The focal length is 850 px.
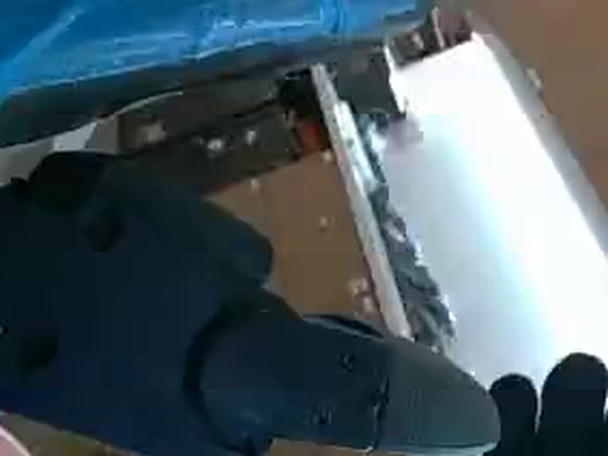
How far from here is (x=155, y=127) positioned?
354.0 cm

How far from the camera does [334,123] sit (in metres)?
3.12

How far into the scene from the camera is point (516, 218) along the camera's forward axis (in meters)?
2.96

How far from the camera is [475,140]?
3.25m

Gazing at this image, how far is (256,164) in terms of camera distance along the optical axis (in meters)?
3.19

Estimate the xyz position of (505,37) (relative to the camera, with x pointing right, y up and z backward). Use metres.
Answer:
(0.755, 0.714, -3.065)

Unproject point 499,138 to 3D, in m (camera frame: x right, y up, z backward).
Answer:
(0.763, 0.348, -3.215)

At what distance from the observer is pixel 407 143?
11.109 feet

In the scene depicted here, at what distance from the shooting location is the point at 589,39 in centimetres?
289.3

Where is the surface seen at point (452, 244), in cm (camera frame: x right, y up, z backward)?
(53.4, -5.8, -299.3)

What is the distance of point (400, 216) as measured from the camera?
312.2cm

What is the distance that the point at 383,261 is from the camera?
2.67m
